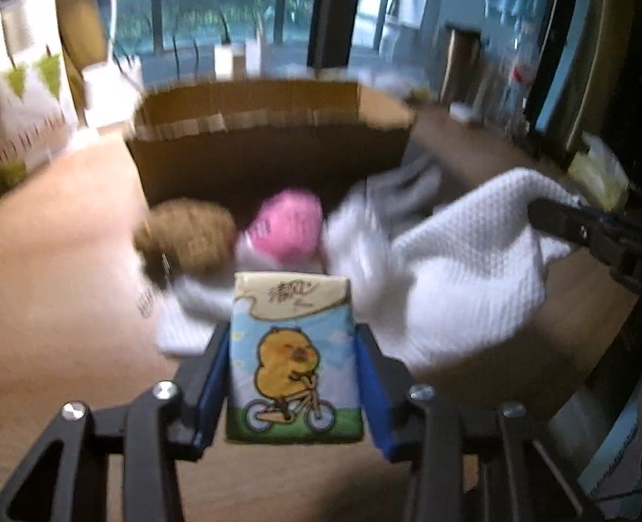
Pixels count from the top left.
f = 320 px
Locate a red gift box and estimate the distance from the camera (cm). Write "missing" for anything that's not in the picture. missing
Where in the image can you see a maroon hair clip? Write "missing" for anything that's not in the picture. missing
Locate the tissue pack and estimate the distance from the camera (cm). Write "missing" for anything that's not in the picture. x=296, y=359, 10.0 cm
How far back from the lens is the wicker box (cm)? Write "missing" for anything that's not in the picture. missing
